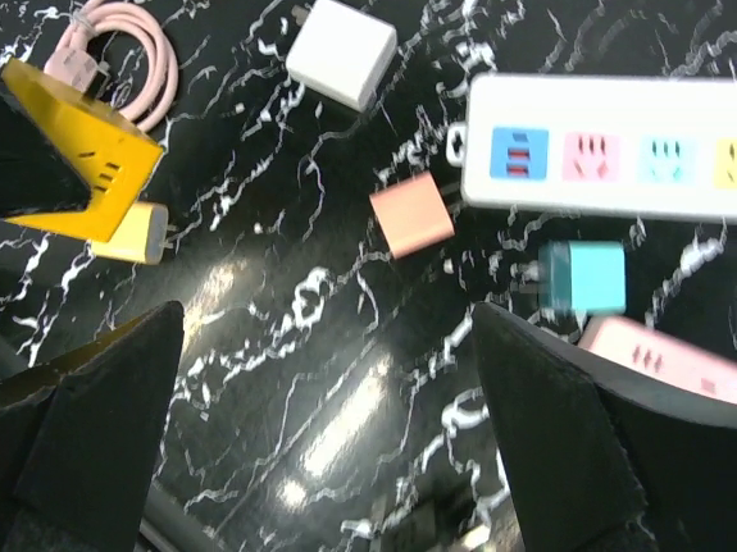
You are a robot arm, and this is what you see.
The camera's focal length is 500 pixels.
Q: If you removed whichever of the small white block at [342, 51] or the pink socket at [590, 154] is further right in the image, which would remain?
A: the small white block
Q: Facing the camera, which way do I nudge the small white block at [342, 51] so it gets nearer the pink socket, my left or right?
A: left
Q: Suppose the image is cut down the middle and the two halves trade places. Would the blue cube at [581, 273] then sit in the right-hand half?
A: no
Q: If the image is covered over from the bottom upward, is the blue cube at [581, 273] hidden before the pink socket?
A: yes
